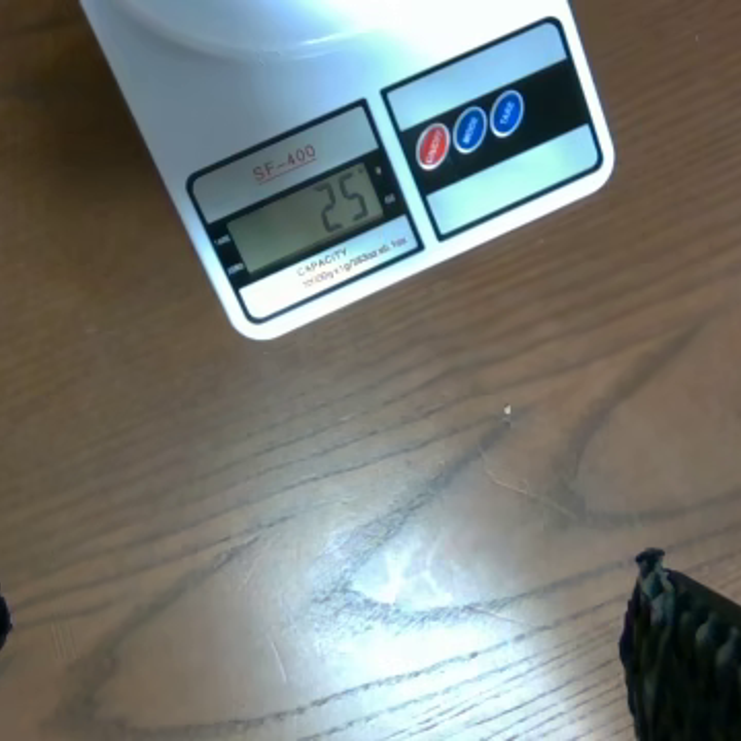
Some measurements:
> Relative to the hand, does the scale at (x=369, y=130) fall on the left or right? Answer in JSON.
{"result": "right"}
> Which vertical adjustment, up or down in the camera picture, aims the jaws straight at the scale? Answer in JSON.
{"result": "up"}
> how much to move the arm left or right and up or down so it lines up with the TARE button at (x=507, y=112)
I need it in mm. Answer in JSON. Use signs: + is right and up.
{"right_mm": 66, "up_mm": 51}
> With 70 mm more along my pointing direction, would I still be short of the scale? Answer in JSON.
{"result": true}
